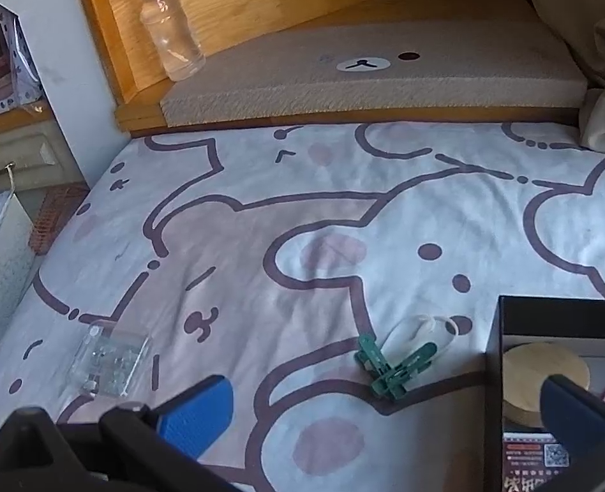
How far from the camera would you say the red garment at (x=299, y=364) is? red garment not visible
Where in the image do you see the bed, and how far from the camera (in millimeters)? (x=316, y=214), 469 mm
